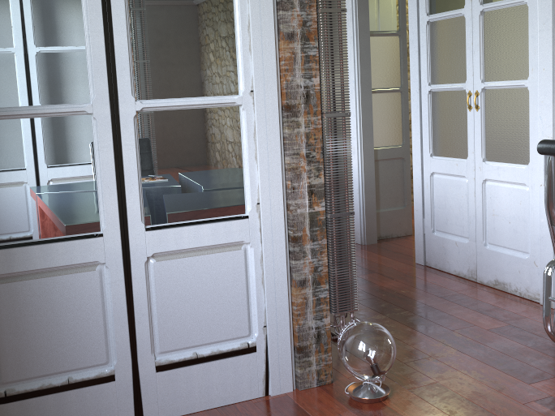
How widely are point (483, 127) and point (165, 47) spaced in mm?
2227

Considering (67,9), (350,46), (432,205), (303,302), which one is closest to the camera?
(67,9)

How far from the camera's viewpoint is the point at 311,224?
2822 millimetres

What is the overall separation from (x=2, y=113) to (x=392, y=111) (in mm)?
3736

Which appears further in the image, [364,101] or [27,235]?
[364,101]

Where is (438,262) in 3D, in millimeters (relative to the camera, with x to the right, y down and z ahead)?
(1036, 348, 4639)

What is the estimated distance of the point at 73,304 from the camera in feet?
8.26

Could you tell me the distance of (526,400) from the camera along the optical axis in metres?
2.70

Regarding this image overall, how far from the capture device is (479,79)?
160 inches

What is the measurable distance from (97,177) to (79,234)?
0.69 feet

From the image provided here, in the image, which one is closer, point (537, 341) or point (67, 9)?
point (67, 9)

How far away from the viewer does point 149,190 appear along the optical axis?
2.58 meters

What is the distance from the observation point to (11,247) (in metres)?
2.40

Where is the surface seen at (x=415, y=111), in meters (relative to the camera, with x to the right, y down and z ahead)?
(0.90, -0.63, 4.65)

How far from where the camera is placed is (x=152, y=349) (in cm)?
265

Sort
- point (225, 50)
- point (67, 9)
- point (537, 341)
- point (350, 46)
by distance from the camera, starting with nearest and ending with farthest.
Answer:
point (67, 9), point (225, 50), point (537, 341), point (350, 46)

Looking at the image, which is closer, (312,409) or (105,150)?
(105,150)

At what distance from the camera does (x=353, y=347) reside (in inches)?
106

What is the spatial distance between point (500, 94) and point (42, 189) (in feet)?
8.52

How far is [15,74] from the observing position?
235 centimetres

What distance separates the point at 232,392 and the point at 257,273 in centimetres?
47

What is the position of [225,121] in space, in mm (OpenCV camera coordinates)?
(-192, -324, 2667)

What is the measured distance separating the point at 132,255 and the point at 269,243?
20.8 inches
